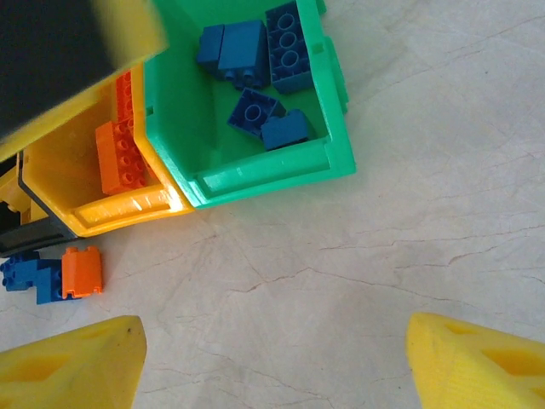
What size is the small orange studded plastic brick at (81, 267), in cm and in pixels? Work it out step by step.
True size ≈ 4.0 cm
Edges: (81, 252), (82, 297)
Size in the image = √((82 − 81)² + (297 − 252)²) = 45 px
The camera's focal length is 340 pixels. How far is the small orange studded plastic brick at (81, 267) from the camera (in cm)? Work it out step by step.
Distance = focal length × true size ÷ size in the image = 340 × 4.0 ÷ 45 = 30.2 cm
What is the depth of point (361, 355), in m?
0.217
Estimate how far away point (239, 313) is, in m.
0.255
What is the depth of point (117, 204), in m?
0.262
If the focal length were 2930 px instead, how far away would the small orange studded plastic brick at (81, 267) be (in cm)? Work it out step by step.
Distance = focal length × true size ÷ size in the image = 2930 × 4.0 ÷ 45 = 260.4 cm
